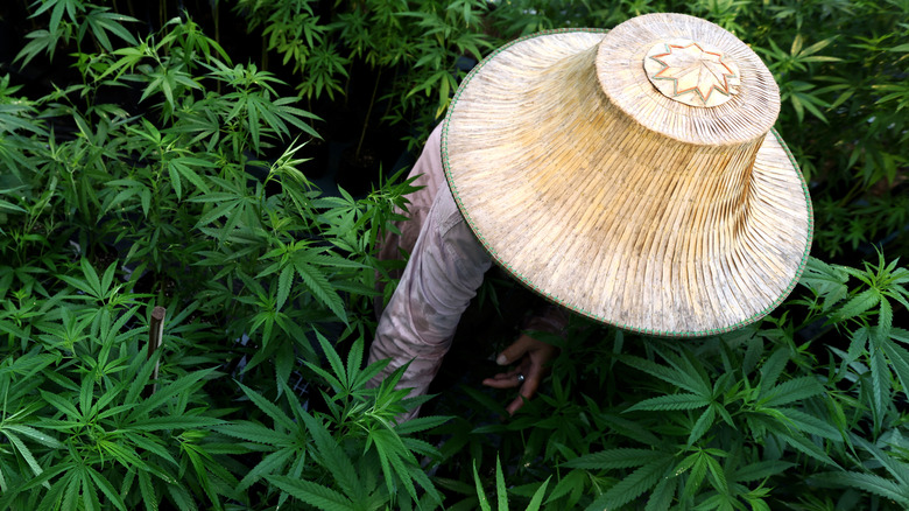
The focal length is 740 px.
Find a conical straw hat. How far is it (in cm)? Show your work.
Location: (634, 175)
Endpoints: (456, 95), (805, 256)
Size in the image = √((805 - 456)² + (256 - 95)²) = 384 px
Real size ≈ 44.9 cm
Distance = focal length × real size / size in the image = 740 × 44.9 / 384 = 86.5 cm
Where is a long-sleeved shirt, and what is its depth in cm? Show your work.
Location: (432, 279)
Endpoints: (409, 417), (439, 125)
Size in the image = √((439 - 409)² + (417 - 125)²) = 294 px
Real size ≈ 44.1 cm
Distance = focal length × real size / size in the image = 740 × 44.1 / 294 = 111.0 cm
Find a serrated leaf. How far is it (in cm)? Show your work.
Location: (614, 459)
Endpoints: (562, 463), (664, 454)
Size in the image = √((664 - 562)² + (463 - 454)²) = 102 px
Real size ≈ 12.4 cm
Distance = focal length × real size / size in the image = 740 × 12.4 / 102 = 90.0 cm
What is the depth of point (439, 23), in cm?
158.5
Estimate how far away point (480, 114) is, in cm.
98.1
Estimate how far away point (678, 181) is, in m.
0.824
